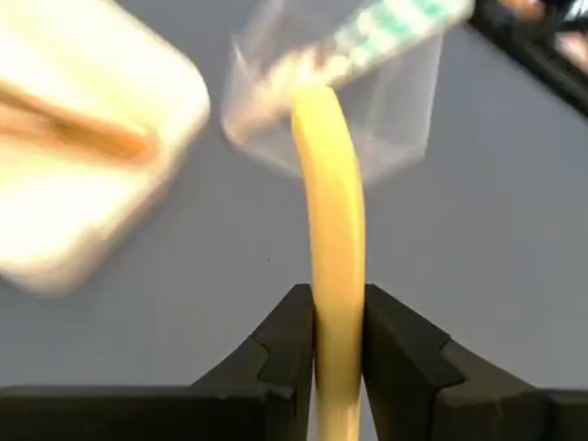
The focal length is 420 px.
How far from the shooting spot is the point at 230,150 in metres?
0.313

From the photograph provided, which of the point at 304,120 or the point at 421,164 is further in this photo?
the point at 421,164

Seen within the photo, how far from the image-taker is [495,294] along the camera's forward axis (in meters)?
0.362

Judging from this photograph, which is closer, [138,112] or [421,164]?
[138,112]

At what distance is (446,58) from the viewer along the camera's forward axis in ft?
1.529

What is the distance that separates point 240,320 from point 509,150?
1.151 feet

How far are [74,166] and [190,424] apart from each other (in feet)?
0.869

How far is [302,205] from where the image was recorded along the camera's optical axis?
31.8 cm

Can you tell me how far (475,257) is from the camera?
36.9 centimetres

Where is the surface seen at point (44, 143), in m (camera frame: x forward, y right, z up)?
(0.234, -0.141, 0.043)

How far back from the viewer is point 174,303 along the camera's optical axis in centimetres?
25.5

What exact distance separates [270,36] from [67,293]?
269 millimetres

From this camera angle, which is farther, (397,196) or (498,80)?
(498,80)

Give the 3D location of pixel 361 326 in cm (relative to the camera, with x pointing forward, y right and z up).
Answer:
(9.1, 1.5, -2.3)

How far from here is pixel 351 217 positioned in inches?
3.35

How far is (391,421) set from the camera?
76 mm

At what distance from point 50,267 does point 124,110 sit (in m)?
0.128
